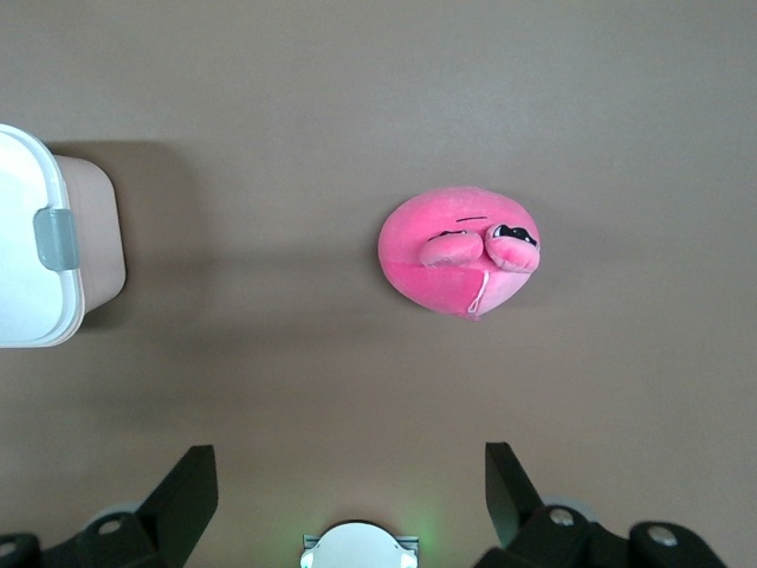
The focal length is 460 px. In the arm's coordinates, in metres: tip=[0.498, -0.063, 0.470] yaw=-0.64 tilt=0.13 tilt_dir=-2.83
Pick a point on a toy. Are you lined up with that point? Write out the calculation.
Toy: pixel (458, 247)
Where the gripper would land: (392, 266)
Gap right in the image: about 0.065 m
Gap up in the image: about 0.035 m
Image right, in the arm's axes = (cos(yaw), sin(yaw)) = (cos(-0.64), sin(-0.64)) = (0.802, -0.597)
Image up, in the arm's axes = (-sin(yaw), cos(yaw)) = (0.597, 0.802)
Move = gap right * image right + gap up * image up = 0.065 * (0.802, -0.597) + 0.035 * (0.597, 0.802) = (0.073, -0.011) m
Goal = tip + move = (0.498, -0.063) + (0.073, -0.011) = (0.571, -0.074) m
Distance to move = sqrt(0.073^2 + (-0.011)^2) = 0.074 m
Lined up (within 0.02 m)? 0.074 >= 0.02, so no
